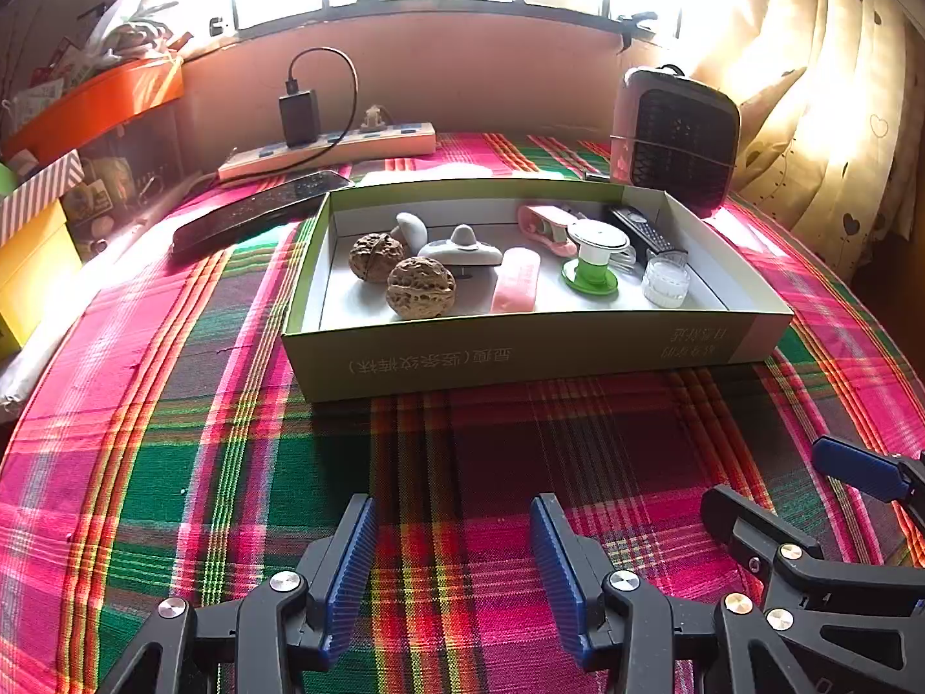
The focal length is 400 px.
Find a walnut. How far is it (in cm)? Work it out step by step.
Position in the image: (421, 286)
Edges: (387, 287), (455, 287)
Span in the image = 455 - 387 = 68 px
Physical span ~ 3.0 cm
Distance = focal length * physical span / span in the image = 400 * 3.0 / 68 = 17.6 cm
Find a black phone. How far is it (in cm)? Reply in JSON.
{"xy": [249, 216], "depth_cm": 26.0}
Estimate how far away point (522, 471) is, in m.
0.14
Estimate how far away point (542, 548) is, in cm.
10.1
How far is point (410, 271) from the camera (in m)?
0.17
